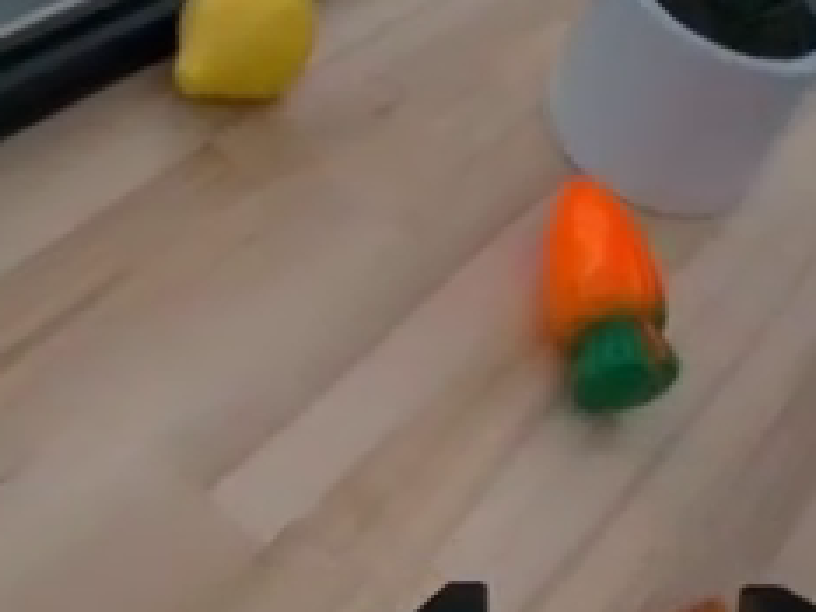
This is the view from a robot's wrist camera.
Input: If the yellow lemon at (246, 15) were pushed directly toward the centre of the photo, which way would it move in the image, left or right? Return JSON.
Output: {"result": "right"}
Input: Scanning the photo from top to bottom, do you reach the yellow lemon at (246, 15) after the carrot at (597, 267)? Return JSON.
Output: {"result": "no"}
Input: From the camera's view, which side of the yellow lemon at (246, 15) should you push, right or left, to slide it away from the carrot at (597, 267)? Return JSON.
Output: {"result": "right"}
Input: A crop window starts centred on the image; to move it farther from the carrot at (597, 267), should it slide right or left? Return JSON.
Output: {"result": "left"}
